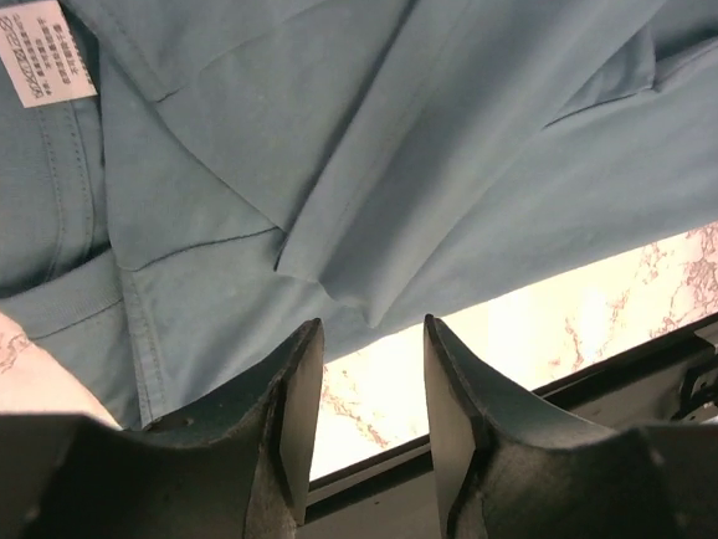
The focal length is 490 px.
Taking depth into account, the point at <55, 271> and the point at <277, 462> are one hundred forty millimetres apart.
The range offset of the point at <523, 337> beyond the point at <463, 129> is one hundred millimetres.
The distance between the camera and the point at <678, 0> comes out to two hundred ten millimetres.
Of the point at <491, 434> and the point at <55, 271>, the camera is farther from the point at <55, 271>.
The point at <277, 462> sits eighty-two millimetres from the camera.
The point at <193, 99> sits one hundred sixty-eight millimetres from the camera.
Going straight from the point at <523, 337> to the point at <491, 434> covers two hundred thirty-nine millimetres.
